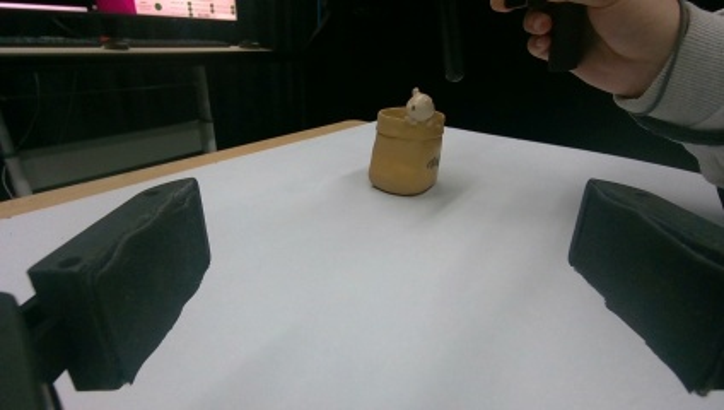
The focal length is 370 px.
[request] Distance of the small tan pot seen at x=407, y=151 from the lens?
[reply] The small tan pot seen at x=407, y=151 sits about 37.3 centimetres away.
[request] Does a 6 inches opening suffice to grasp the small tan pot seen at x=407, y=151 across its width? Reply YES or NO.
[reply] YES
